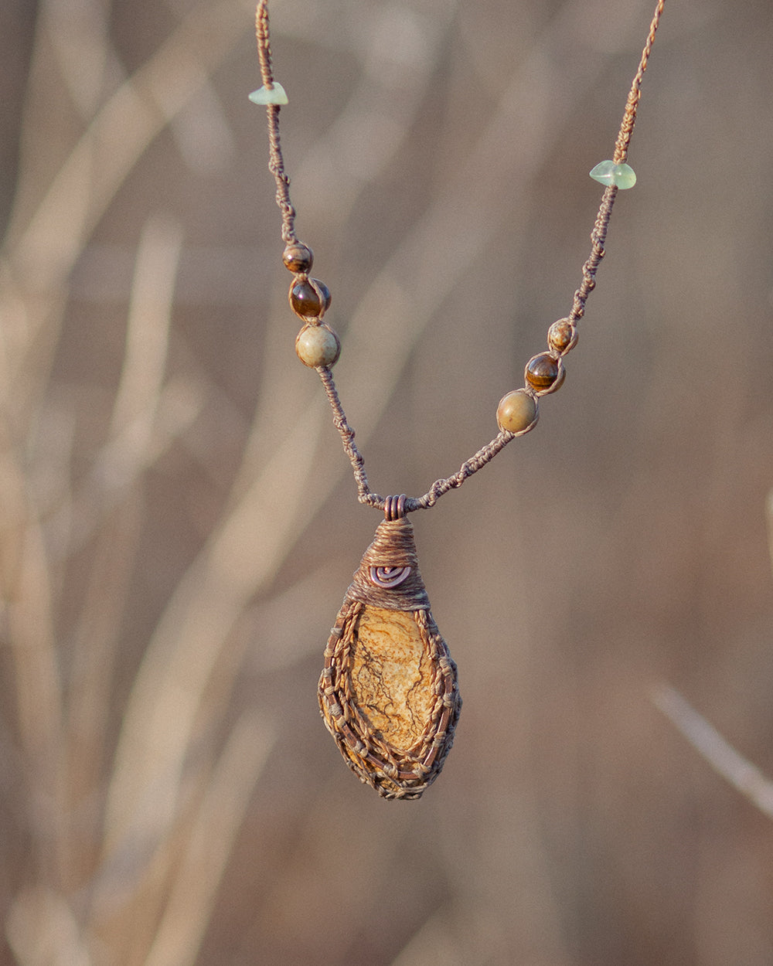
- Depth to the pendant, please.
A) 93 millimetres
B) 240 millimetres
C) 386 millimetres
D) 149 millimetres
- B
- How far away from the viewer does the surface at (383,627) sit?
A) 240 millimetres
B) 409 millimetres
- A
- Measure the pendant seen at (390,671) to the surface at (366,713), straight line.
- 10 millimetres
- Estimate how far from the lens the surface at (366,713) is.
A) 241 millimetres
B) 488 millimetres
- A
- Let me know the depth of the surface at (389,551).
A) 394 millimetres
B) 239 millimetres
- B
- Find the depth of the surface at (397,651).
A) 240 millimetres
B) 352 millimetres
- A
